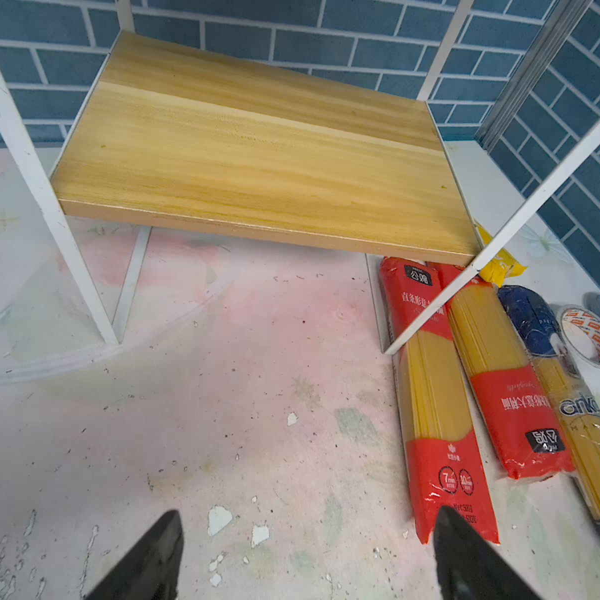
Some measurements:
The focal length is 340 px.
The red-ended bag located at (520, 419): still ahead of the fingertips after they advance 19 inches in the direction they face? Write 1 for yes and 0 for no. 0
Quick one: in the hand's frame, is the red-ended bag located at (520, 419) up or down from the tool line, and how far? Down: 6.0 inches.
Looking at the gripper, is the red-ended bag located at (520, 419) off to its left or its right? Right.
